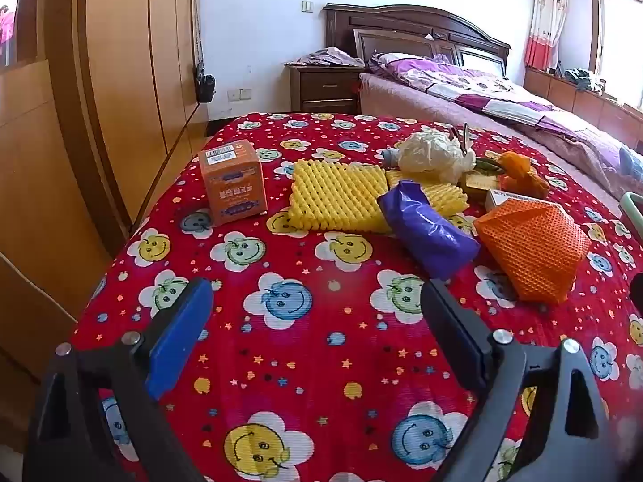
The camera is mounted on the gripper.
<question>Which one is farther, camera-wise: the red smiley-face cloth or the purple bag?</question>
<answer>The purple bag.</answer>
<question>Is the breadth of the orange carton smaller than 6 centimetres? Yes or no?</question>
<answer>Yes.</answer>
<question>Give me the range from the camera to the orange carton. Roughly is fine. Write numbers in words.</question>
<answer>Nineteen centimetres.</answer>
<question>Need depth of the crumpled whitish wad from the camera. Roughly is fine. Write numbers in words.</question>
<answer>Twenty-two centimetres.</answer>
